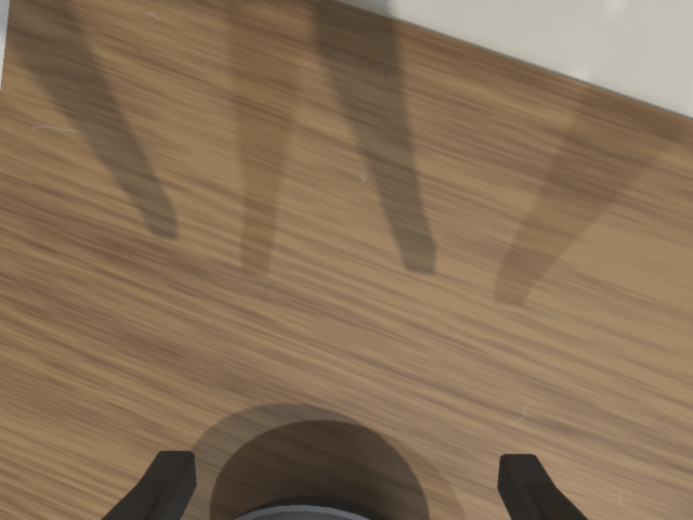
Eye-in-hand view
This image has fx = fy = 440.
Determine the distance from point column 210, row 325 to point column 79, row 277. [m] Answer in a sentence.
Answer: The 3D distance between point column 210, row 325 and point column 79, row 277 comes to 0.068 meters.
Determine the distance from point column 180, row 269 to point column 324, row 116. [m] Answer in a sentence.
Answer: The 3D distance between point column 180, row 269 and point column 324, row 116 comes to 0.096 meters.
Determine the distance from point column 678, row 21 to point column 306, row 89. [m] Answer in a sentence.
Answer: The 3D distance between point column 678, row 21 and point column 306, row 89 comes to 0.137 meters.
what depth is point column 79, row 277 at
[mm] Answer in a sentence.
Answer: The distance from the camera to point column 79, row 277 is 213 millimeters.
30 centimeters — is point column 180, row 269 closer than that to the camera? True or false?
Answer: true
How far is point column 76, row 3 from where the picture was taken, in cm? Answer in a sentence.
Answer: Relative to the camera, point column 76, row 3 sits at a depth of 18.2 centimeters.
